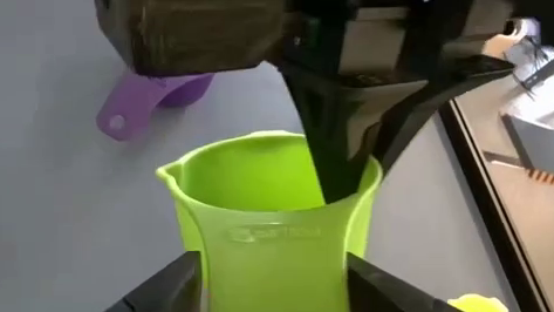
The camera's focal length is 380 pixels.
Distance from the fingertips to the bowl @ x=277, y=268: 0.01 meters.
